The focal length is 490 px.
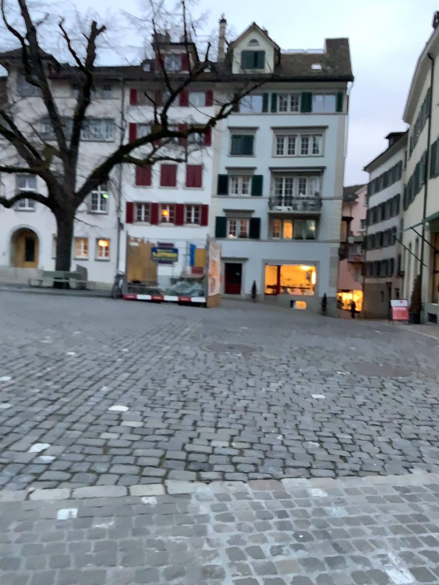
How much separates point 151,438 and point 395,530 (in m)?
1.81

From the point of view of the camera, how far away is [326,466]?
3258 mm

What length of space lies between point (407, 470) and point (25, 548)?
7.77ft

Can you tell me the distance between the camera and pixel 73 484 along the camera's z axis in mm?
2783

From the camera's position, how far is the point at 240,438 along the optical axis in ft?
12.2

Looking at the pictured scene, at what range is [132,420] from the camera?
3.99 m

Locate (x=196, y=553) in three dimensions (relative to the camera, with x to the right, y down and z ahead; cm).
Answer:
(-10, 118, 216)

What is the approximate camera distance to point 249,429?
3936mm

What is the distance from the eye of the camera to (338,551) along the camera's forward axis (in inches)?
87.9

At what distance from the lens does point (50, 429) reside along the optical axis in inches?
145

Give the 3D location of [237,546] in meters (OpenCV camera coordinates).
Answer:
(0.09, 1.18, 2.22)

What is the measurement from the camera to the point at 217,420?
413 cm

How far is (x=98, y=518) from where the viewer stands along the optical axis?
2.40 metres

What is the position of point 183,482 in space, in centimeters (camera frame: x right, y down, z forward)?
(-21, 116, 289)
